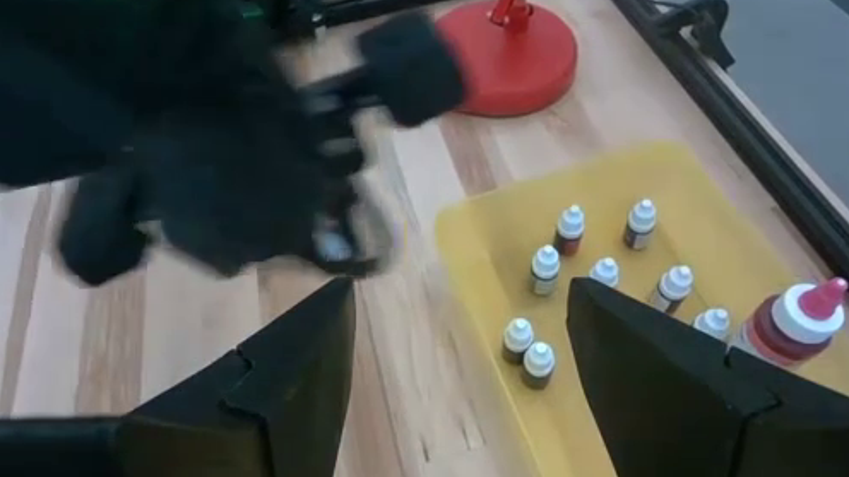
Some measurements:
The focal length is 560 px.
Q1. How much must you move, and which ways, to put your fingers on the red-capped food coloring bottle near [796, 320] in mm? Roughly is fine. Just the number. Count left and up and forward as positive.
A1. (-186, -98, 146)

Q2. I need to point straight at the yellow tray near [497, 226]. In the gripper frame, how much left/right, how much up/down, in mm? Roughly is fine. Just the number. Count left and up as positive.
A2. (-57, -113)

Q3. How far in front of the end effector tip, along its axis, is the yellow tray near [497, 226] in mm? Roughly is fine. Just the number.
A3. 304

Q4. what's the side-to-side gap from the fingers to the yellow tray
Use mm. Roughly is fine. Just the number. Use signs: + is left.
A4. -57

